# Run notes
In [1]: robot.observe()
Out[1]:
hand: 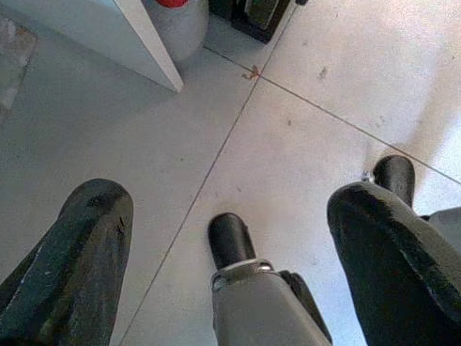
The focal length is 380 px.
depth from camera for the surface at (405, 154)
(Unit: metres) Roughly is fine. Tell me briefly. Somewhere near 0.65 m.
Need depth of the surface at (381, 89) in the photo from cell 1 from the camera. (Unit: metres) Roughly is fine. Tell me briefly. Roughly 0.64 m.
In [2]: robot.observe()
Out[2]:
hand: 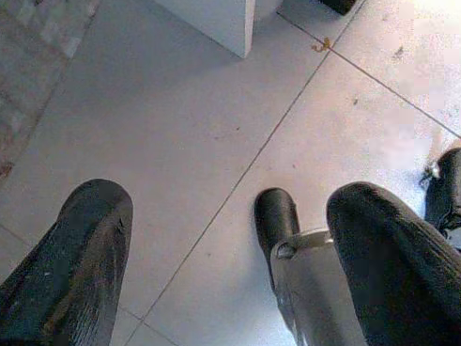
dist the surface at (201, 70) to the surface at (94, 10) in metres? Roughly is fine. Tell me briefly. Estimated: 0.20 m.
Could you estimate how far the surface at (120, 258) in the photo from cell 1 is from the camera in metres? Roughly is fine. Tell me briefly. Around 0.09 m.
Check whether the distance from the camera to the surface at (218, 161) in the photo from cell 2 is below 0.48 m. No.
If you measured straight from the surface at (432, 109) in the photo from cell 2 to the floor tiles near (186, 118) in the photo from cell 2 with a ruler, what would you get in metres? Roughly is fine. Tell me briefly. Just about 0.38 m.
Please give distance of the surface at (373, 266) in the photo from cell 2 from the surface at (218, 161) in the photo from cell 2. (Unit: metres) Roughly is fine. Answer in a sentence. I'd say 0.55 m.
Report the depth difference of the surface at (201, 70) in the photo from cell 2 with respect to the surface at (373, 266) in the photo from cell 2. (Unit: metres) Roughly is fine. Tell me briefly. by 0.53 m
